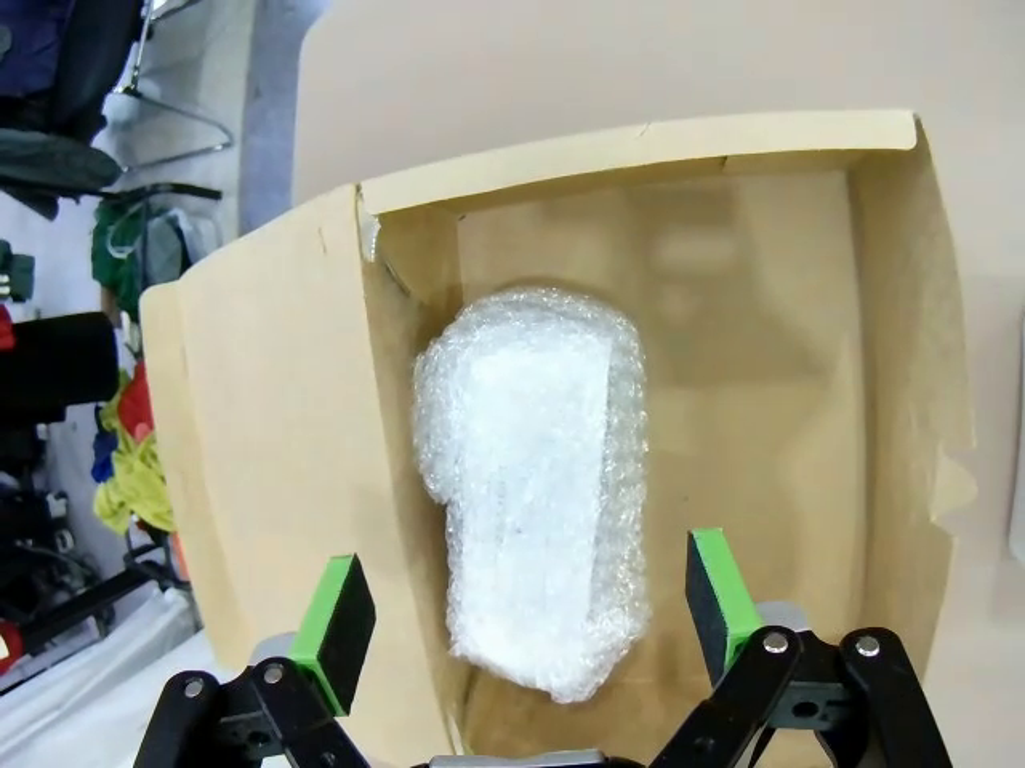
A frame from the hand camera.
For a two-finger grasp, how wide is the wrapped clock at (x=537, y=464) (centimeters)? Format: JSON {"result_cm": 7.5}
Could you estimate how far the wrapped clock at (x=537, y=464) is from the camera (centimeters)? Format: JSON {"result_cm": 18.0}
